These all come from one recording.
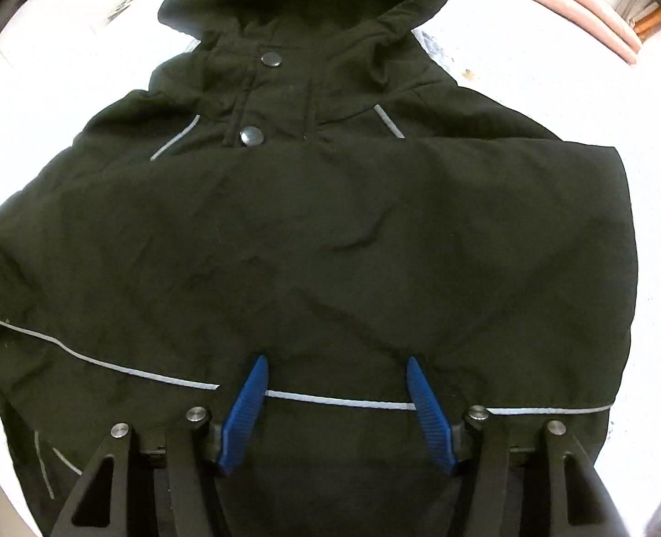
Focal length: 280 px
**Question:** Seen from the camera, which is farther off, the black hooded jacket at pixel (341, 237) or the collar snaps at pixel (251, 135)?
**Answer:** The collar snaps is further.

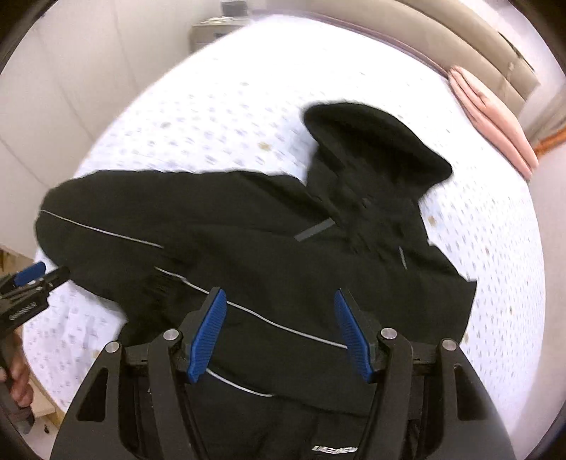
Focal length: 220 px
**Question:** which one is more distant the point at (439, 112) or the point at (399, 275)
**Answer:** Probably the point at (439, 112).

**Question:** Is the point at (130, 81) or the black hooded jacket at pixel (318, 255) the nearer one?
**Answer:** The black hooded jacket at pixel (318, 255) sits closer.

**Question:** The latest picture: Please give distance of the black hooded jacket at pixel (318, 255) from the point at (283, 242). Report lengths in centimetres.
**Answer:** Best guess: 4.9 centimetres.

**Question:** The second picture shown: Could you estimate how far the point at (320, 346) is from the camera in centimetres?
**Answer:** Close to 24.3 centimetres.

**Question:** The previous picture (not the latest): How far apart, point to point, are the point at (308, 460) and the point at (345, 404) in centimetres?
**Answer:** That's roughly 3.0 centimetres.

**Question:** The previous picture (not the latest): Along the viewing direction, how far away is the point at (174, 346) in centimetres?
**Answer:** I'd say 11.6 centimetres.

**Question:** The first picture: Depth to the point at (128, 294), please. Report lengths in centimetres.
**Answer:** Looks like 11.7 centimetres.

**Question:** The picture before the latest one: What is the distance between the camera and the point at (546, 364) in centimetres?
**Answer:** Close to 10.1 centimetres.

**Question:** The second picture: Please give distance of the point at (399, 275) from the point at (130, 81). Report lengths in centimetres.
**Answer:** roughly 140.4 centimetres

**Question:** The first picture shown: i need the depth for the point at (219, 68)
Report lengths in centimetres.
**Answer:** Close to 15.6 centimetres.

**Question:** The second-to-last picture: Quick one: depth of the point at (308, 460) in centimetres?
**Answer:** That's 9.8 centimetres.

